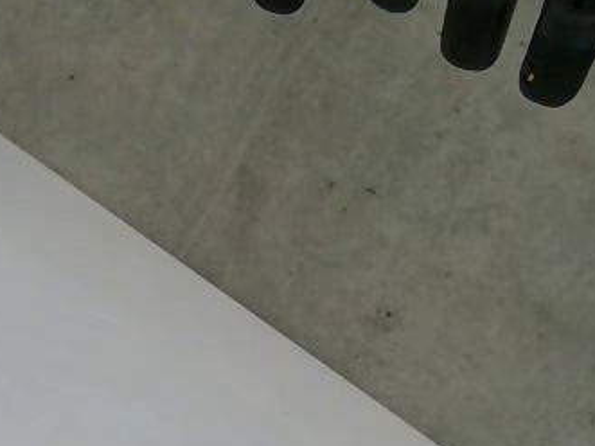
Query: Depth of the spot at pixel (277, 177) from the viewer?
Result: around 0.701 metres
Query: Depth of the spot at pixel (49, 13) from the viewer?
Result: around 0.769 metres
Query: Depth of the spot at pixel (159, 204) from the viewer?
Result: around 0.742 metres
Query: Depth of the spot at pixel (63, 110) from the viewer?
Result: around 0.771 metres
Query: Depth of the spot at pixel (126, 337) from the viewer?
Result: around 0.519 metres
Query: Depth of the spot at pixel (178, 89) from the viewer?
Result: around 0.728 metres
Query: how far away is the spot at pixel (417, 168) from the camera in this shot
Result: around 0.660 metres
Query: how far away is the spot at pixel (159, 204) from the spot at pixel (277, 177)
Result: around 0.135 metres
